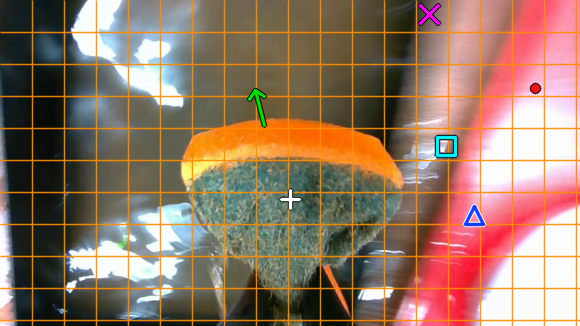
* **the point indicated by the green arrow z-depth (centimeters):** 16.3
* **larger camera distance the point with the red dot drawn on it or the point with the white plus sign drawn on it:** point with the red dot drawn on it
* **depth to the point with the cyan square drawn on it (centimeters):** 18.6
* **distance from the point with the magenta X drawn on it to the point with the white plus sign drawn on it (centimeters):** 15.4
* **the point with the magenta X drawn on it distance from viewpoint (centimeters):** 16.4
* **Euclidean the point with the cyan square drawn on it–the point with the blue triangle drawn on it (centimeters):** 5.7
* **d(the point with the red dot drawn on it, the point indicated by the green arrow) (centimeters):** 17.5
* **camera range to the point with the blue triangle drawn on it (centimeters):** 20.2
